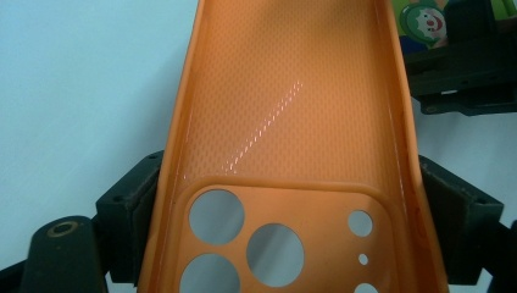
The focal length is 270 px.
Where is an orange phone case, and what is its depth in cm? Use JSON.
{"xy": [287, 122], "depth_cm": 9.0}
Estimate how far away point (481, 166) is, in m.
0.18
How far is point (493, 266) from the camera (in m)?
0.06
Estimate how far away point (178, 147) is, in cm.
8.2
